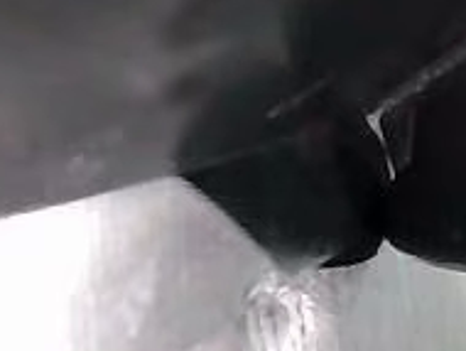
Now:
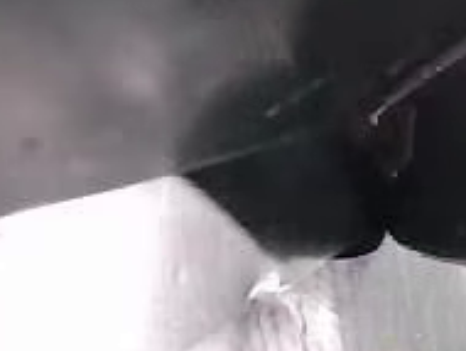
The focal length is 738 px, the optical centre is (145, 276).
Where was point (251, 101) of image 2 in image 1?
on the gripper
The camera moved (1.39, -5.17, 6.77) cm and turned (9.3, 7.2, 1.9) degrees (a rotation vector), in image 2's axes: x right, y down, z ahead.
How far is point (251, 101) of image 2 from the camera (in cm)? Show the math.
Same point in image 1: it moves with the camera, so can't triangulate
Depth ≈ 7.6 cm
